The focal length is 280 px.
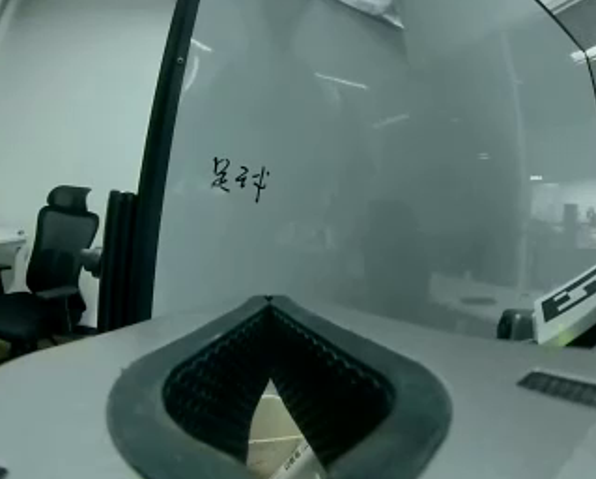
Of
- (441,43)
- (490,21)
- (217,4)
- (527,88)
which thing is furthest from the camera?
(527,88)

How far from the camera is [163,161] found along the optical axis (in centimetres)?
19.3

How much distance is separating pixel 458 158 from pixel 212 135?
0.957 feet

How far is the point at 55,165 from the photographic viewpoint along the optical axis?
1514mm

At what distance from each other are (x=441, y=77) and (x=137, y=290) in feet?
1.30

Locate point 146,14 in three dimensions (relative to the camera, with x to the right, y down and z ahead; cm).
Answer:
(-120.7, -172.8, 155.8)

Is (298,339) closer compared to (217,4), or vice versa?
(298,339)

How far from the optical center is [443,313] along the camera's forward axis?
13.21 inches

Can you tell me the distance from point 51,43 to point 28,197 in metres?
1.20

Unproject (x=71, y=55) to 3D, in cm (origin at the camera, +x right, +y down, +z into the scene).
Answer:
(-170.5, -127.6, 140.4)

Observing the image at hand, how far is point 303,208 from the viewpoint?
9.60 inches

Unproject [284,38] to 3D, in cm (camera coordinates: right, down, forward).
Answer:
(-0.9, -18.2, 21.3)

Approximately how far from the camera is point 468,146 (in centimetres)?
32.3

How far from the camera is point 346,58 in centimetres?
24.0

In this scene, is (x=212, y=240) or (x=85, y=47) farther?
(x=85, y=47)

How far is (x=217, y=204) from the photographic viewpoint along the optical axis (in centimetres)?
21.5

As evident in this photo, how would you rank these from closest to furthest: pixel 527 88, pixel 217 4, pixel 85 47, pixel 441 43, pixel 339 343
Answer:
pixel 339 343
pixel 217 4
pixel 441 43
pixel 527 88
pixel 85 47

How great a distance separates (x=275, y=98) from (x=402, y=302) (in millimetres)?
244

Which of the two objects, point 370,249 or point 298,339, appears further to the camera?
point 370,249

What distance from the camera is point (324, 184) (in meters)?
0.25

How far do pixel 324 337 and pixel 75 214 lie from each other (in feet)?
5.89

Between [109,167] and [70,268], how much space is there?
78.0 cm

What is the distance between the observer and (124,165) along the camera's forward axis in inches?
67.25
